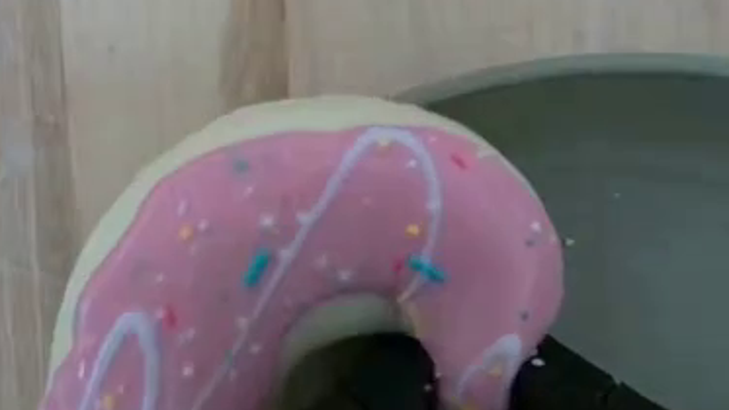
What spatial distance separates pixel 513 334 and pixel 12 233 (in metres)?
0.110

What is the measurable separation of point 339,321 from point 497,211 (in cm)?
2.7

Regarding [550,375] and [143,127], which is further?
[143,127]

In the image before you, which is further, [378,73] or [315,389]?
[378,73]

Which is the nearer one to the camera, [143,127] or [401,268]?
[401,268]

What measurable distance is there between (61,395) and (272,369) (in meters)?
0.032

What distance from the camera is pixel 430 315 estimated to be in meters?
0.085

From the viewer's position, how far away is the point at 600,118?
10.6 centimetres

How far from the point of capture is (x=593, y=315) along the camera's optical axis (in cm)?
11.3

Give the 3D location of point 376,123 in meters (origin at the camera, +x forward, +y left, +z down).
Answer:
(0.085, -0.002, -0.011)

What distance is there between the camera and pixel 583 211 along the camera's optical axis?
0.364 ft

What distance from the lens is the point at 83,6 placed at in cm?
13.0

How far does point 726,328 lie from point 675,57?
4.9 centimetres

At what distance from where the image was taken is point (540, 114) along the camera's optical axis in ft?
0.355

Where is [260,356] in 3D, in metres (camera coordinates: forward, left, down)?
(0.088, 0.014, 0.021)

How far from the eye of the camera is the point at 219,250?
85mm

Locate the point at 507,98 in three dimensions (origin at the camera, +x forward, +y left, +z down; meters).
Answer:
(0.110, -0.025, -0.019)

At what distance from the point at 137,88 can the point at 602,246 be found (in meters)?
0.095

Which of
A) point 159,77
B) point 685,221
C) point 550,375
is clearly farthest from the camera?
point 159,77

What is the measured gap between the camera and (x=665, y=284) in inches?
4.32

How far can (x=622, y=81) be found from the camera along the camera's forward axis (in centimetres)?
10.5

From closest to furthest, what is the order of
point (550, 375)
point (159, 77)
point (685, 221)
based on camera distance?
point (550, 375) < point (685, 221) < point (159, 77)

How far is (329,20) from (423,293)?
61 mm
